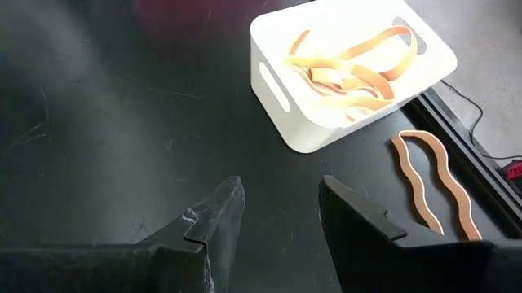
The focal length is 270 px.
> how much to nudge the hand left or right for the white basket at pixel (x=351, y=68)
Report lengths in millimeters.
Roughly 102 mm right for the white basket at pixel (x=351, y=68).
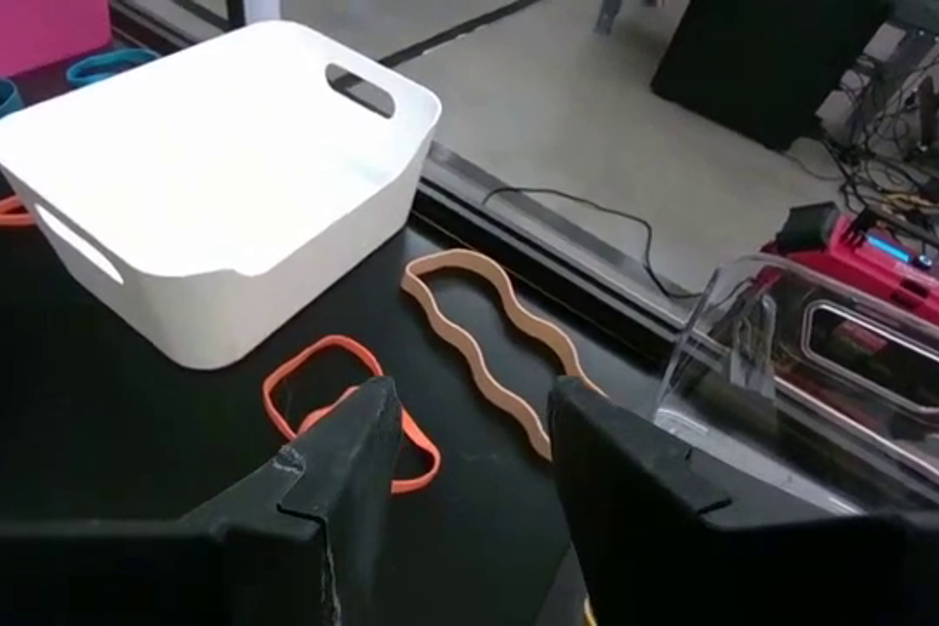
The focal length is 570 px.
> how much to nudge the hand left or right for the white basket at pixel (x=223, y=157)
Report lengths in millimeters.
Roughly 139 mm left for the white basket at pixel (x=223, y=157).
